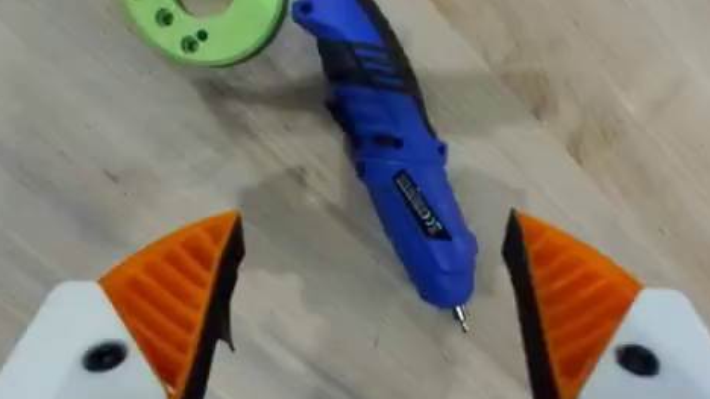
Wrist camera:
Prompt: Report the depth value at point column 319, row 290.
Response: 14.2 inches

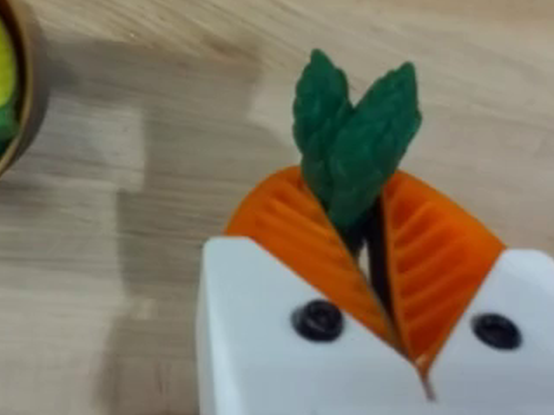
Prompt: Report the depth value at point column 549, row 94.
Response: 16.9 inches

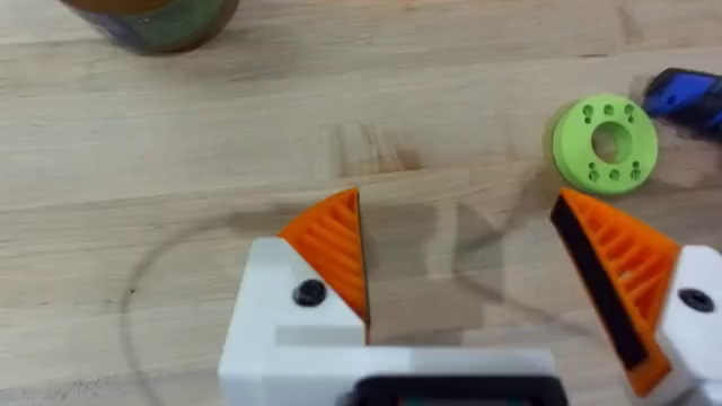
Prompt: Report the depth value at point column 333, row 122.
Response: 10.5 inches

